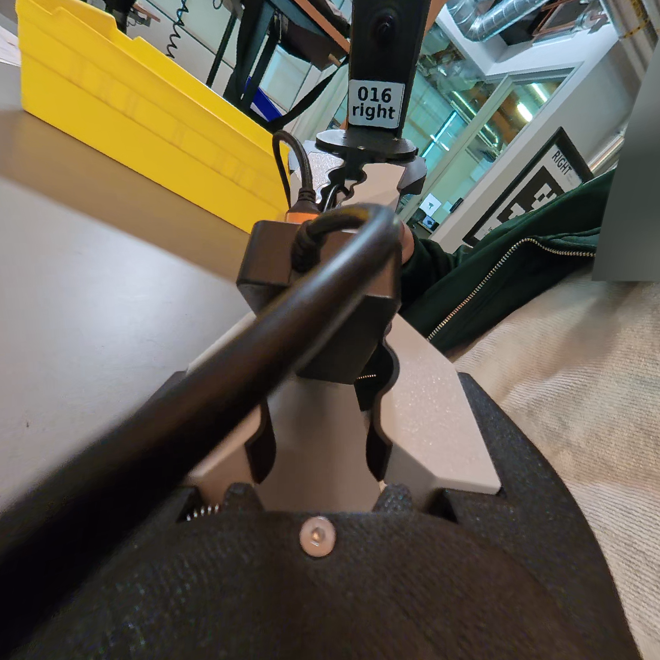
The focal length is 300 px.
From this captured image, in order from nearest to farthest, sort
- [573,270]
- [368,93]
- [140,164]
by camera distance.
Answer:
1. [368,93]
2. [573,270]
3. [140,164]

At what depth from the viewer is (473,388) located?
8.7 cm

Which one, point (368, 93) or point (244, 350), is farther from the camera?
point (368, 93)

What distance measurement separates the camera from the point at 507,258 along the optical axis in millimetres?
280

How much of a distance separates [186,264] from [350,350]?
0.697 feet

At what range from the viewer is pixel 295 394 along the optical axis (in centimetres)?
23.5

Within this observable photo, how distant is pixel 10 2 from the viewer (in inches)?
77.12

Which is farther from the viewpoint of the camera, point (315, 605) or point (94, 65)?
point (94, 65)

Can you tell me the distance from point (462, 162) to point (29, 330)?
215.41 inches

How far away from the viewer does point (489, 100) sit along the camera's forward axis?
3.357m

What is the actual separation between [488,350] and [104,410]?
0.909 ft

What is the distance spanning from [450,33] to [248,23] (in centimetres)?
323.6

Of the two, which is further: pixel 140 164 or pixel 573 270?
pixel 140 164

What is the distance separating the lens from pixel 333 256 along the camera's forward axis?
5.3 cm

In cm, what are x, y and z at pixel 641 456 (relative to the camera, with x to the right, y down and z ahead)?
(17.8, 7.2, 17.7)

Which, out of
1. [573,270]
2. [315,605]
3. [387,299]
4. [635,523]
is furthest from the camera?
[573,270]

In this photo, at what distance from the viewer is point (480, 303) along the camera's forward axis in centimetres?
28.8

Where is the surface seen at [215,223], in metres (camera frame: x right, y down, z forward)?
(-0.143, -0.132, 0.371)

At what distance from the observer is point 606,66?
2364 millimetres

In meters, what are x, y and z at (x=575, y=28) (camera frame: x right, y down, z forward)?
(2.035, -2.507, 2.566)

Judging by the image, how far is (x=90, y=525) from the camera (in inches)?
1.72

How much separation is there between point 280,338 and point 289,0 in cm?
187.8

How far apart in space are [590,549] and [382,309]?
0.232 feet
